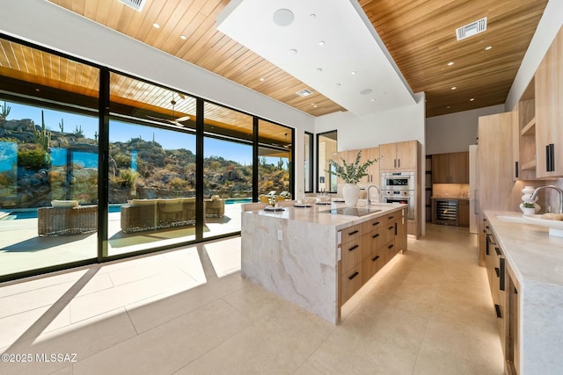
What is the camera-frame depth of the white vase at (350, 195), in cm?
310.4
